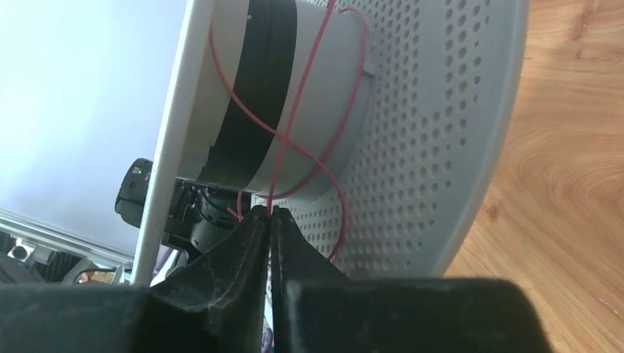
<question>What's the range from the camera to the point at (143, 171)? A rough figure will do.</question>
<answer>The depth of the point at (143, 171) is 0.34 m.</answer>
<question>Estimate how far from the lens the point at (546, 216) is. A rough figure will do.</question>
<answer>The estimated depth of the point at (546, 216) from the camera is 0.29 m.</answer>
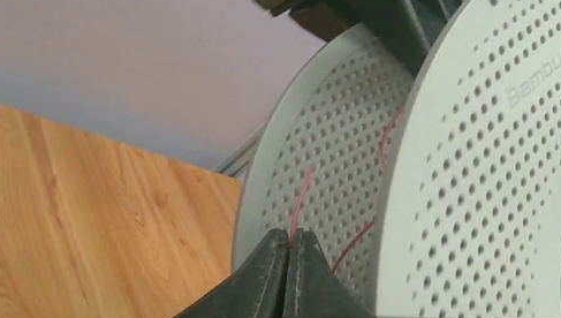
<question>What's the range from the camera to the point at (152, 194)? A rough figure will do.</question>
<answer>The depth of the point at (152, 194) is 0.72 m.</answer>
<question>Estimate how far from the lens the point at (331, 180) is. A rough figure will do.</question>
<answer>The estimated depth of the point at (331, 180) from the camera is 0.16 m.</answer>
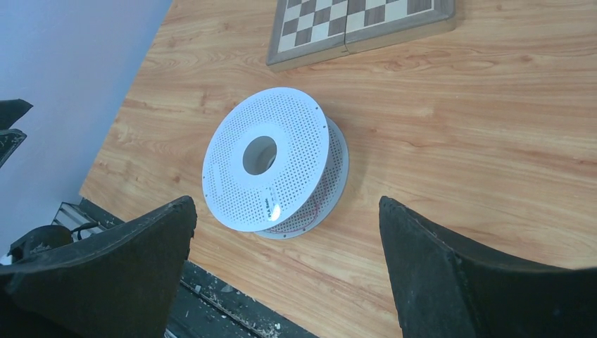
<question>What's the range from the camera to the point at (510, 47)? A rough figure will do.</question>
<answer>The depth of the point at (510, 47) is 0.34 m.</answer>
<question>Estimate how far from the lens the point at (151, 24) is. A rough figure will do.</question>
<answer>The estimated depth of the point at (151, 24) from the camera is 0.83 m.</answer>
